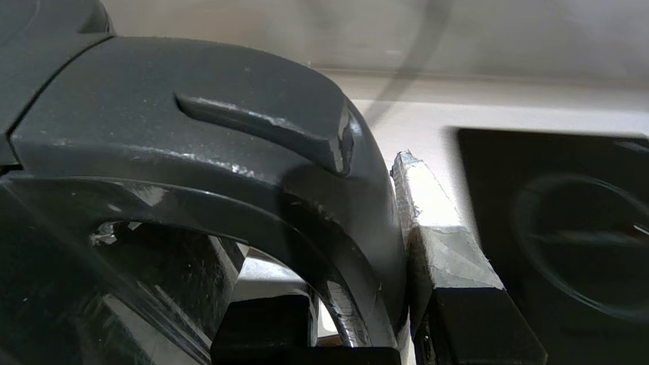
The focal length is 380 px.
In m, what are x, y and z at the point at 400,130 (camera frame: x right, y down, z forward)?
(0.113, -0.077, 0.558)

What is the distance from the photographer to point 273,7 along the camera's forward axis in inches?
18.87

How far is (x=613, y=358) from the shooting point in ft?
1.234

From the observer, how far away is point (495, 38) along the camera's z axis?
1.660ft

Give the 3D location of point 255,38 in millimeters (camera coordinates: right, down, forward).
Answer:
(-94, -197, 514)

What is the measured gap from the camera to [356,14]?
0.483 meters

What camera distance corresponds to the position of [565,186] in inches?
19.89

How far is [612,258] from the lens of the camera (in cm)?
44.4

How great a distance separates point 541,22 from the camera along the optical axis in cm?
48.7

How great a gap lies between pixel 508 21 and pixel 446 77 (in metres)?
0.105

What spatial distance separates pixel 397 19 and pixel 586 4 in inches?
9.09

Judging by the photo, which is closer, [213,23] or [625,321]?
[625,321]

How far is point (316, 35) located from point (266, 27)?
6.6cm

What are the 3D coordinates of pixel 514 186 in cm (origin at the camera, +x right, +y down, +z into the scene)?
(25.4, 0.6, 50.2)

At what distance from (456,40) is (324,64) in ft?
0.598

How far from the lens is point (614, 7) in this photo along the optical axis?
470 mm

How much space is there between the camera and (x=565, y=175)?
518mm

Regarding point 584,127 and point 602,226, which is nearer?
point 602,226

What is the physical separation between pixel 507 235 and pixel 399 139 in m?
0.195

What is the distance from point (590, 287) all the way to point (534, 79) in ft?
0.994

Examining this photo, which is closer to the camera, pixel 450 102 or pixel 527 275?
pixel 527 275
